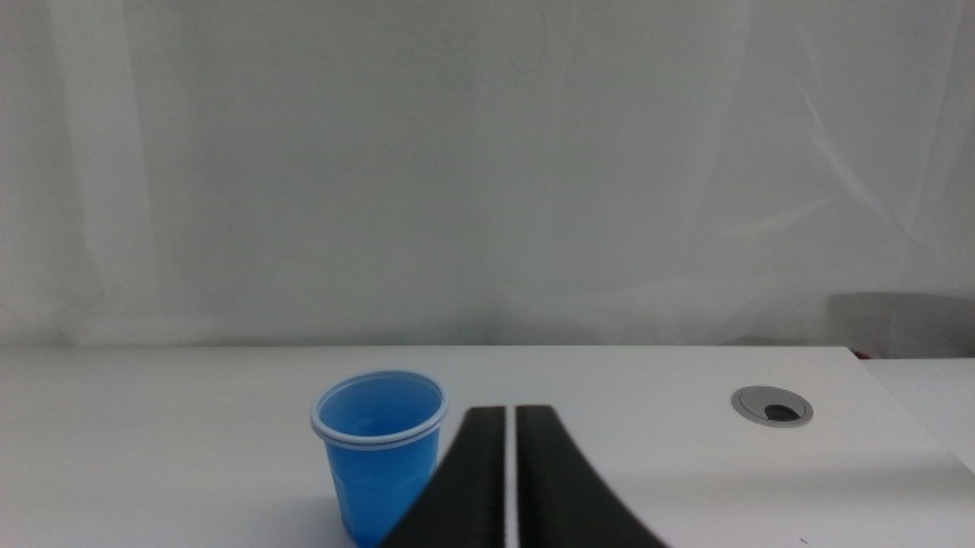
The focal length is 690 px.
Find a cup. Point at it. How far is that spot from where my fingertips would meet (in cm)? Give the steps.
Where the fingertips would meet: pixel (525, 456), depth ≈ 11.9 cm
Cup: pixel (378, 451), depth ≈ 34.2 cm
Ahead = object depth - fingertip depth = 34.2 - 11.9 = 22.3 cm
Right of the fingertips ≈ -6.1 cm
Down from the fingertips ≈ 5.7 cm
Distance = √(ahead² + right² + down²) = √(22.3² + (-6.1)² + 5.7²) = 23.8 cm
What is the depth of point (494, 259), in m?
0.61
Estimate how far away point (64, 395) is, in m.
0.53
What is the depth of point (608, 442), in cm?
46.7
